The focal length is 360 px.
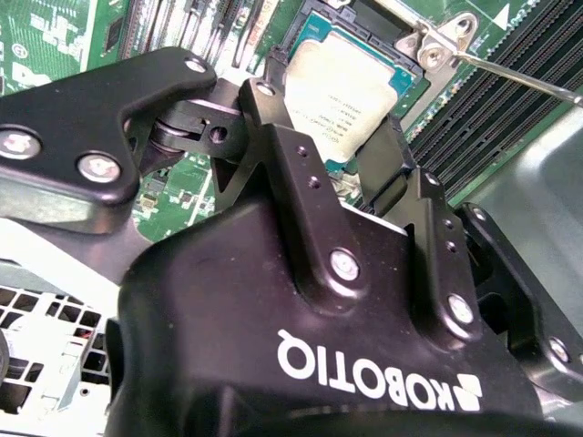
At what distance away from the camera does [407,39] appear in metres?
0.13

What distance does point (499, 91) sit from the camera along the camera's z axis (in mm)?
141

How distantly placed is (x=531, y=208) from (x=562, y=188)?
1.3 cm

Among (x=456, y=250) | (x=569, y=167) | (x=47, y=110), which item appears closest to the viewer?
(x=47, y=110)

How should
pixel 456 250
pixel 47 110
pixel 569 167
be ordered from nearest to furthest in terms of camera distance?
pixel 47 110 < pixel 456 250 < pixel 569 167

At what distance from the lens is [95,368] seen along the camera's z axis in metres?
0.22

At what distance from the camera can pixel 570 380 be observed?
0.249 feet

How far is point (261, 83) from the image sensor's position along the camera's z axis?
0.11 meters

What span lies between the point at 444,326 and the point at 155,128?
0.273ft

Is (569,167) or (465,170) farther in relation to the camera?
(465,170)

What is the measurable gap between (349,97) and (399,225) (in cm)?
5.8

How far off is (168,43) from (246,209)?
9.2 cm

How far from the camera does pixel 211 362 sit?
0.05 meters

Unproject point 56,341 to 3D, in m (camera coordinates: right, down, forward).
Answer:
(-0.146, 0.078, 0.224)

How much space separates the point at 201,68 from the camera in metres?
0.10

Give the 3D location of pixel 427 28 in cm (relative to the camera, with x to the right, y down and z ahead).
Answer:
(4.8, -6.6, 12.5)

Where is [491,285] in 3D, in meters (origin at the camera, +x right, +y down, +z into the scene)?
(0.054, 0.018, 0.098)

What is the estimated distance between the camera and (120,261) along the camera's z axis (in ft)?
0.20

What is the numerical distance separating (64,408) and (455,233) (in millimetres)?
186

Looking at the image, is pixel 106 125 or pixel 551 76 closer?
pixel 106 125

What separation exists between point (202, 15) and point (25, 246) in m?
0.10

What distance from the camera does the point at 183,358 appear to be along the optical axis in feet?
0.15
